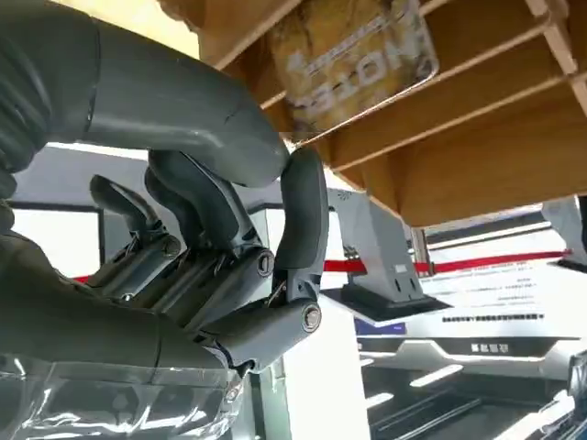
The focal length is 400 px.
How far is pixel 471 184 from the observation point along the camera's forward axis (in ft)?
0.692

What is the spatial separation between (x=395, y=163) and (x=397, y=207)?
27mm

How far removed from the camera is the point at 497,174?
0.664 ft

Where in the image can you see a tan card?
(352, 55)

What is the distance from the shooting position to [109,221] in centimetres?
316.5

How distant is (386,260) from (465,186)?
1310mm

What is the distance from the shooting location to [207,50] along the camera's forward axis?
16.3cm

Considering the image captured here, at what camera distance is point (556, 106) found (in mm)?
188

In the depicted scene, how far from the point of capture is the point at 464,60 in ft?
0.445

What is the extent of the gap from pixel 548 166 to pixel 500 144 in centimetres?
2.6

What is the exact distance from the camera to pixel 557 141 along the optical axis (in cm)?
18.6

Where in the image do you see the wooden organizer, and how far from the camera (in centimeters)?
[503, 137], 20.3 centimeters

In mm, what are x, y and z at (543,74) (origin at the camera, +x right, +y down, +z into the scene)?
(88, -51, 141)

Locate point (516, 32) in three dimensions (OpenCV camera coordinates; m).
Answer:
(0.070, -0.059, 0.125)

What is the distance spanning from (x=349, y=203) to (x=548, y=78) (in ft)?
4.802

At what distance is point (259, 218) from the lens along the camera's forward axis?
355.7cm
